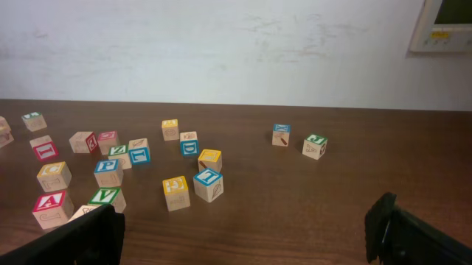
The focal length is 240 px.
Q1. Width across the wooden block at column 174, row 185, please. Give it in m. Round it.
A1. Roughly 0.03 m.

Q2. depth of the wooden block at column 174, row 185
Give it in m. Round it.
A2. Depth: 0.32 m.

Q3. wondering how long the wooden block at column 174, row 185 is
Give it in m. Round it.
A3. About 0.04 m.

